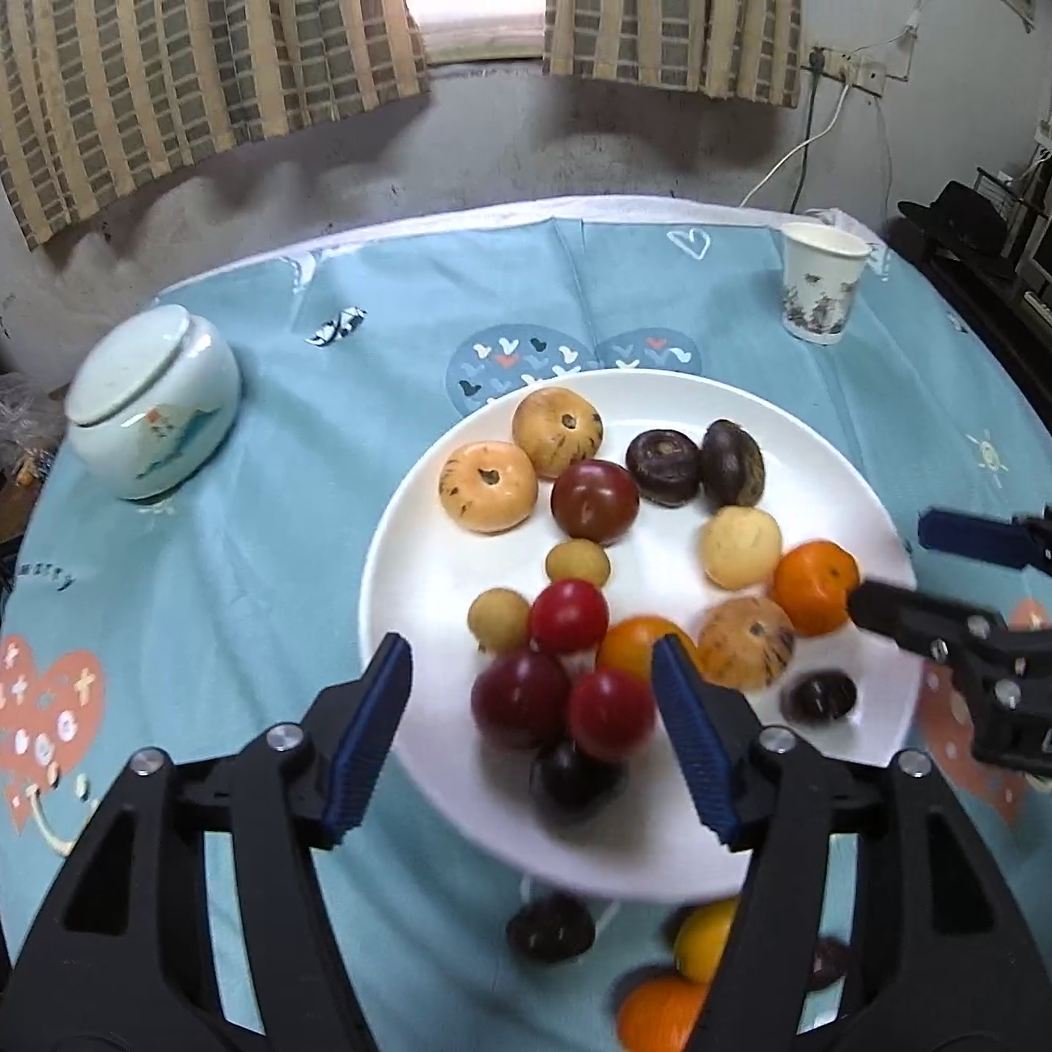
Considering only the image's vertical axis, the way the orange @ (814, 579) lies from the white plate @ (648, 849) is up.
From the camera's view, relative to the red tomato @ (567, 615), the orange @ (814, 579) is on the right.
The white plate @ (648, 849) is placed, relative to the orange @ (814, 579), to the left in this shot.
